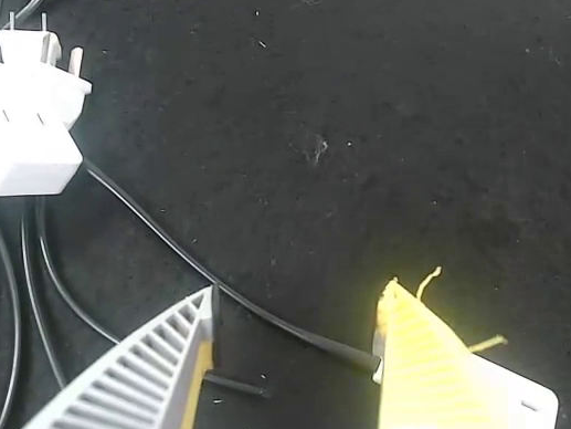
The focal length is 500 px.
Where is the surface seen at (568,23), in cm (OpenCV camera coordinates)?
(16.4, -11.0, 29.8)

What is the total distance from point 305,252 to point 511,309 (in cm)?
8.7

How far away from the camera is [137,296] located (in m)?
0.181

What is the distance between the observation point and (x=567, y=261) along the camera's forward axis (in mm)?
223

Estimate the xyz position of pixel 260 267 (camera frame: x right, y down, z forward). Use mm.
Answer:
(-10, 20, 195)

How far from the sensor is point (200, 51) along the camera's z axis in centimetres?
23.9

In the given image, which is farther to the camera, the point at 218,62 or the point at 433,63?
the point at 433,63

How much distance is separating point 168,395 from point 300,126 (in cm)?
16.0

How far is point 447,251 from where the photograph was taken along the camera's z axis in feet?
0.704

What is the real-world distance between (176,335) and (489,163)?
0.613 ft

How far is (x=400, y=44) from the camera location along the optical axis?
0.872ft

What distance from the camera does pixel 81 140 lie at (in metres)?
0.205

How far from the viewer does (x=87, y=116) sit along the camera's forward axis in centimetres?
21.1

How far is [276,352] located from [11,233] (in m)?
0.106

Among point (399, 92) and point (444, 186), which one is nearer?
point (444, 186)

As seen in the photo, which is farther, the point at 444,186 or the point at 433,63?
the point at 433,63

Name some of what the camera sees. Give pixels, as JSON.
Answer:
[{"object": "cable", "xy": [180, 251]}]

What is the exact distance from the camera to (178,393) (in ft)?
0.310
